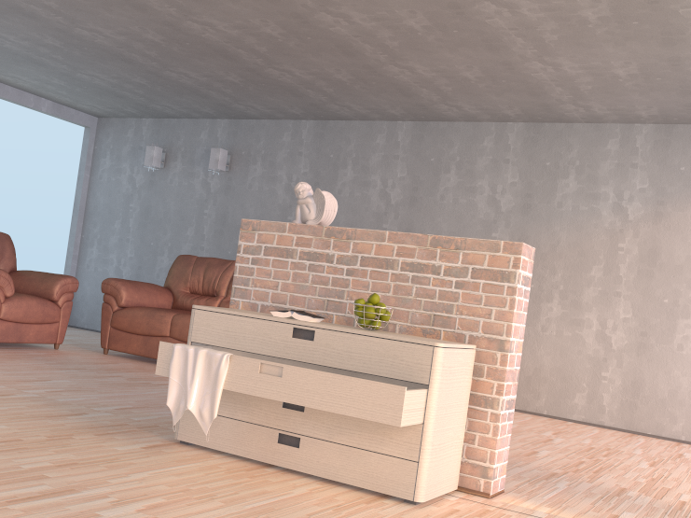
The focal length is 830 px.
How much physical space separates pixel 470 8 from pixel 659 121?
2.63m

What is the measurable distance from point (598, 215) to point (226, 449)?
447 cm

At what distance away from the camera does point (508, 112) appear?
701 cm

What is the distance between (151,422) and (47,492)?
1492 mm

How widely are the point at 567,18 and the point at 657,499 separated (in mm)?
2629

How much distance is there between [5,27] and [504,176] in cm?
428

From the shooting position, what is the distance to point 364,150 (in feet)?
26.1

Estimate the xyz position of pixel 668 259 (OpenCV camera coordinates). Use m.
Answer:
(2.53, 0.00, 6.64)

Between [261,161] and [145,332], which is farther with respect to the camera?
[261,161]

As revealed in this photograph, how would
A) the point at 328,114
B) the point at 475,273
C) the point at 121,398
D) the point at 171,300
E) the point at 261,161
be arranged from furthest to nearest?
the point at 261,161, the point at 328,114, the point at 171,300, the point at 121,398, the point at 475,273

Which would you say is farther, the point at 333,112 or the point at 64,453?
the point at 333,112

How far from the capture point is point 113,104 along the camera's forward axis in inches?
343

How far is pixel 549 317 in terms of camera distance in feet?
23.0

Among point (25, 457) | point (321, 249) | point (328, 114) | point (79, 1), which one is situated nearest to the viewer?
point (25, 457)

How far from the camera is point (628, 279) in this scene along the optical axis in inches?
266

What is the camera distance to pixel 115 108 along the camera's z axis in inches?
352

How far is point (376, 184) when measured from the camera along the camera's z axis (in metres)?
7.87

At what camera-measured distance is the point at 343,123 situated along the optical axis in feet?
26.6

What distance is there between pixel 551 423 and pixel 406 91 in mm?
2871

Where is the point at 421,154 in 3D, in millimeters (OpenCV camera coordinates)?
(693, -961, 7694)

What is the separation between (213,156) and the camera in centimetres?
856

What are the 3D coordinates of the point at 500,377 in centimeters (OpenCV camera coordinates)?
(63, 49, 342)

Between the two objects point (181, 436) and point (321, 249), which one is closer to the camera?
point (181, 436)
